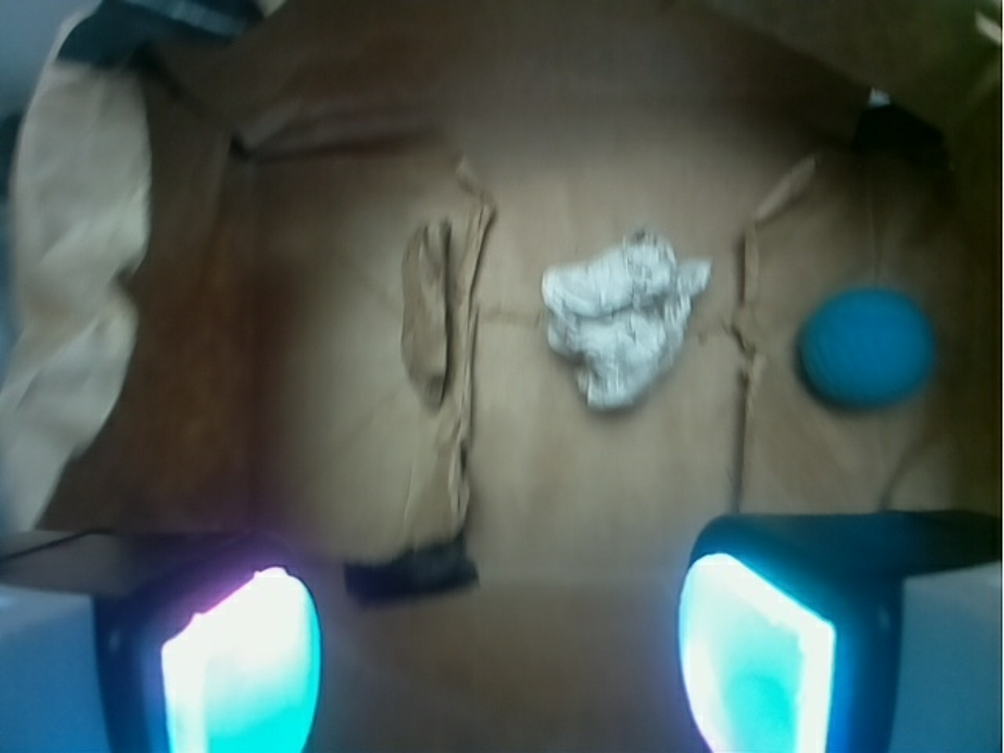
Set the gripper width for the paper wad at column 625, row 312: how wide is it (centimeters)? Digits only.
5.3

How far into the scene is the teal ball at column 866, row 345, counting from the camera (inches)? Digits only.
6.1

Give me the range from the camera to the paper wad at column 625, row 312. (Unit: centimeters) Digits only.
15.3

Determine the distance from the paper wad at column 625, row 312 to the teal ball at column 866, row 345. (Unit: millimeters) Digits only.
79

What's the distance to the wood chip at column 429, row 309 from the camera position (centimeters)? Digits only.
17.3

